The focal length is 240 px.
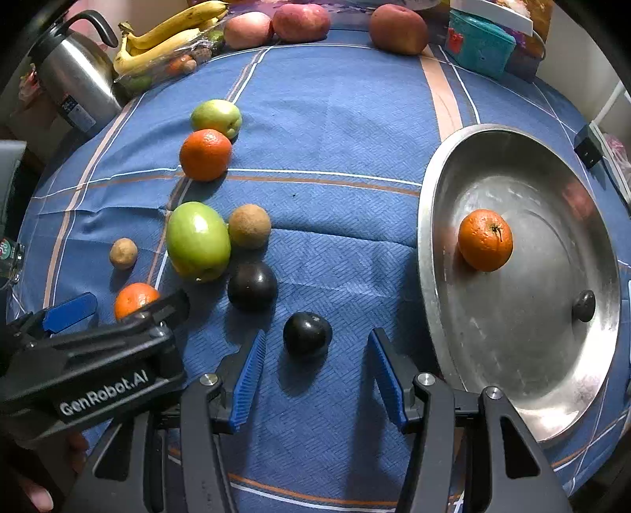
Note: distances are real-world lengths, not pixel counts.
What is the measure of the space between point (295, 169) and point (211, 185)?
6.4 centimetres

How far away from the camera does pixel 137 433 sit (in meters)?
0.047

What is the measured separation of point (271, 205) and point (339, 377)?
111 mm

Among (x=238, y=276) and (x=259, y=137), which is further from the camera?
(x=259, y=137)

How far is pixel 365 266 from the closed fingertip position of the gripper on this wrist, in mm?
48

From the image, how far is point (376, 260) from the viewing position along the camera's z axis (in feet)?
0.442

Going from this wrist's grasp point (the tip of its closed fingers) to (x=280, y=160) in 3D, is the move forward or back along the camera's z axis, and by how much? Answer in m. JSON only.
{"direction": "forward", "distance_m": 0.030}

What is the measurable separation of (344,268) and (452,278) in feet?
0.216

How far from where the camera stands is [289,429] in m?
0.116

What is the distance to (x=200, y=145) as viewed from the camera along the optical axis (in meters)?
0.134

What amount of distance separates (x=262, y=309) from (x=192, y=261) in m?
0.045

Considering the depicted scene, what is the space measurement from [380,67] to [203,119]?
185 mm

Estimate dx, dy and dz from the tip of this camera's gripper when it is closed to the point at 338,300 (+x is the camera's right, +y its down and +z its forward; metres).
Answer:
(0.012, -0.020, 0.003)

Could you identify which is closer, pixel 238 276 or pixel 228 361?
pixel 228 361

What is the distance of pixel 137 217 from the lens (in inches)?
6.37

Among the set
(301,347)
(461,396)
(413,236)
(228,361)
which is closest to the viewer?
(461,396)

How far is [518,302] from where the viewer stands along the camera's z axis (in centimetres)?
12.0

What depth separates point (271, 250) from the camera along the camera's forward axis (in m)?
0.143

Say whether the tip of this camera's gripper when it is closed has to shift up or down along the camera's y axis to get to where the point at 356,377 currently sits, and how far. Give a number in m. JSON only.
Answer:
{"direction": "down", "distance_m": 0.021}

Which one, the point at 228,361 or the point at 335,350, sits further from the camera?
the point at 335,350

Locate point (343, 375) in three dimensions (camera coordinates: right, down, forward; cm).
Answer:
(1.6, 5.6, 12.2)

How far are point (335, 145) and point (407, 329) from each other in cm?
13.2

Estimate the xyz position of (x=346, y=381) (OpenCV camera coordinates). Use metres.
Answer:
(0.017, 0.060, 0.121)

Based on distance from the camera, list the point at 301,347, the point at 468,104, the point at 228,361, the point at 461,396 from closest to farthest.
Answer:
the point at 461,396
the point at 228,361
the point at 301,347
the point at 468,104

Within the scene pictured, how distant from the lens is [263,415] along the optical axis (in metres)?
0.119

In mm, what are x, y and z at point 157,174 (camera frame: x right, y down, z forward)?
(-140, -87, 171)

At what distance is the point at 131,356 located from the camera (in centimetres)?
6.3
